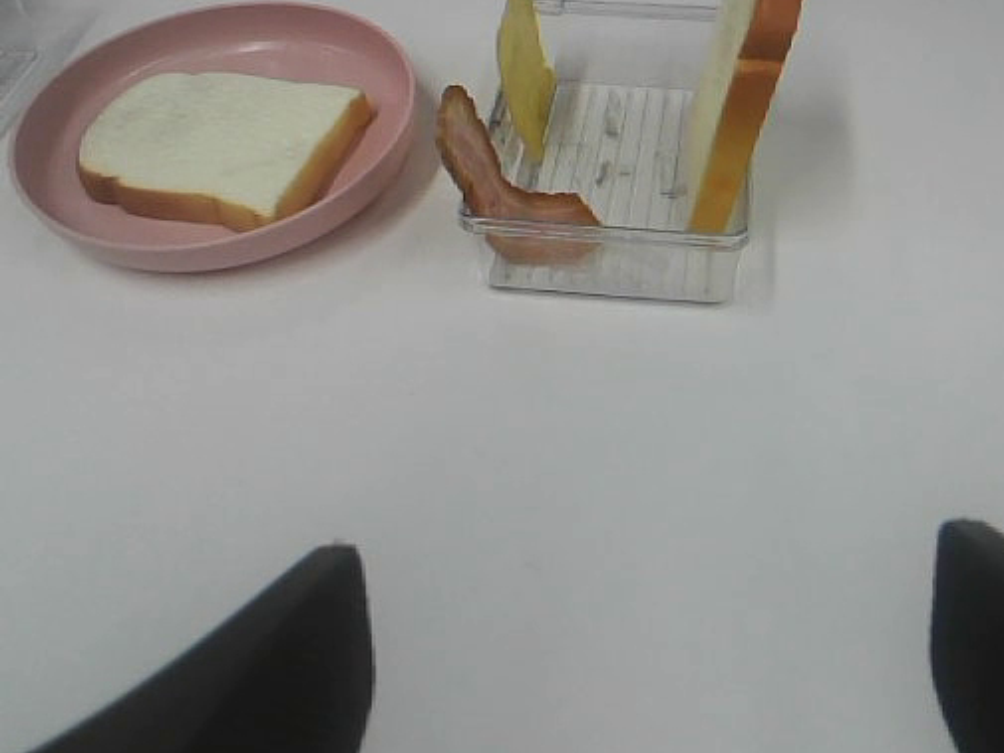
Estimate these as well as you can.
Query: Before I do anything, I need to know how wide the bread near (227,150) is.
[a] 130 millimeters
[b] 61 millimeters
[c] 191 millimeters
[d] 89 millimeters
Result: [a] 130 millimeters
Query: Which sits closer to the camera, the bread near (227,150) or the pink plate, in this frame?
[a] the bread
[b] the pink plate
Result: [a] the bread
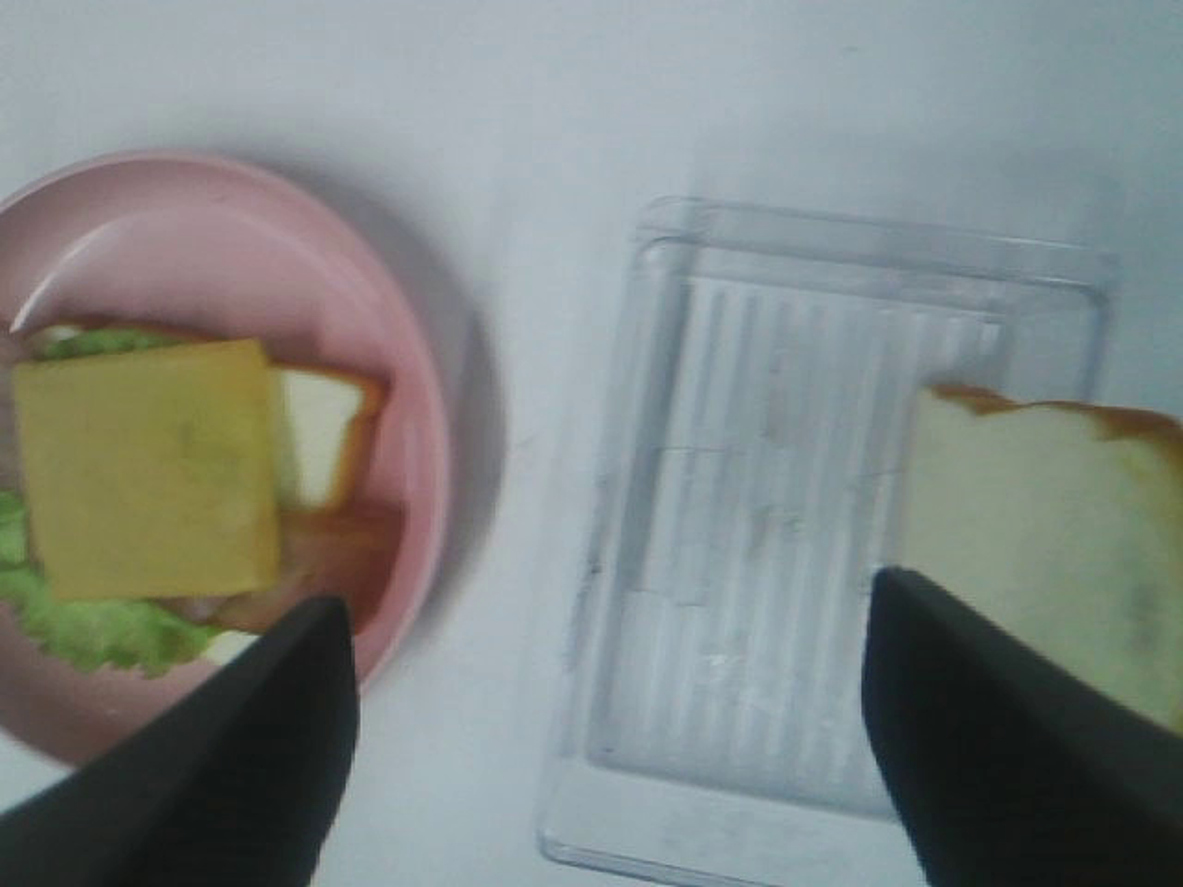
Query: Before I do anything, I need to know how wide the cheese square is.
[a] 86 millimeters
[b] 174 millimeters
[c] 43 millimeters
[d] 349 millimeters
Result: [a] 86 millimeters
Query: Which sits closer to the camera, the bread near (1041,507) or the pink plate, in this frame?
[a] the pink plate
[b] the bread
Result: [b] the bread
